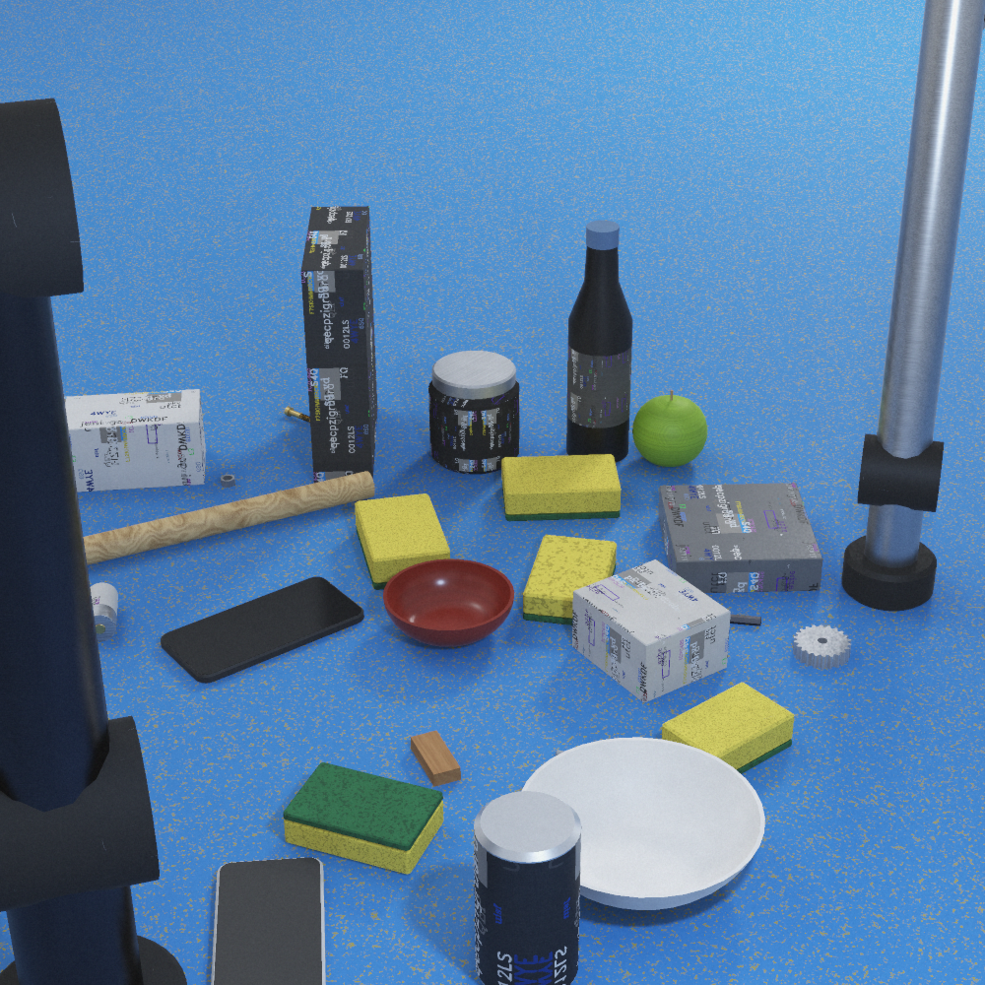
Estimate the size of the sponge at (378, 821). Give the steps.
Real size ≈ 10.2 cm
Opposite edges: (292, 799), (433, 835)
Size in pixels = √((433 − 292)² + (835 − 799)²) = 146 px
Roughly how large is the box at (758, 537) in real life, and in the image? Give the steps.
Real size ≈ 12.9 cm
Opposite edges: (663, 539), (814, 536)
Size in pixels = √((814 − 663)² + (539 − 536)²) = 151 px
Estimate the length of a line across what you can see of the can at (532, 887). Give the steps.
Real size ≈ 6.4 cm
Opposite edges: (475, 887), (579, 887)
Size in pixels = 579 − 475 = 104 px
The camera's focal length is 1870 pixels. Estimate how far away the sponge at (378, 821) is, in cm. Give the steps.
Depth = focal length × real size / size in pixels = 1870 × 10.2 / 146 = 130.6 cm
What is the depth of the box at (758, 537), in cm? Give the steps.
Depth = focal length × real size / size in pixels = 1870 × 12.9 / 151 = 159.8 cm
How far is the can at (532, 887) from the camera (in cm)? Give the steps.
Depth = focal length × real size / size in pixels = 1870 × 6.4 / 104 = 115.1 cm
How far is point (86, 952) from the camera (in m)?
1.077
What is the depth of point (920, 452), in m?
1.511
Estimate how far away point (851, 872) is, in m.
1.284
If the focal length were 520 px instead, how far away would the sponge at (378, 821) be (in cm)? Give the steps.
Depth = focal length × real size / size in pixels = 520 × 10.2 / 146 = 36.3 cm
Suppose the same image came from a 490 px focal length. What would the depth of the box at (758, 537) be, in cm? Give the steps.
Depth = focal length × real size / size in pixels = 490 × 12.9 / 151 = 41.9 cm
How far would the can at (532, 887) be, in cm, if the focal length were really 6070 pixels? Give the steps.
Depth = focal length × real size / size in pixels = 6070 × 6.4 / 104 = 373.5 cm
